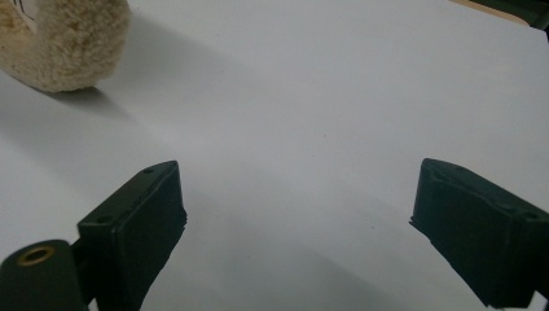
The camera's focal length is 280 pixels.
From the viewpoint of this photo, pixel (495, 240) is 6.5 centimeters away.
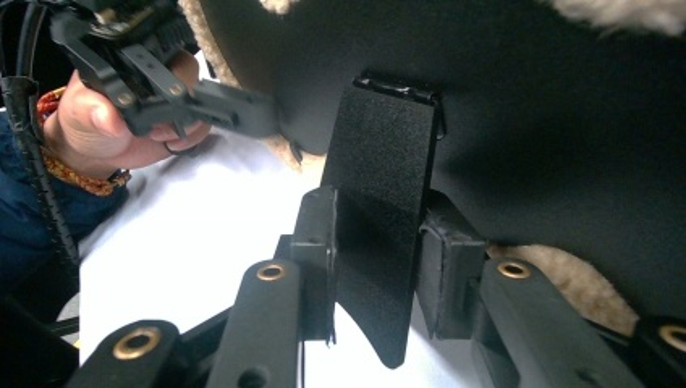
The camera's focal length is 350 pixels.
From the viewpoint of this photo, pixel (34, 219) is 27.1 centimeters away.
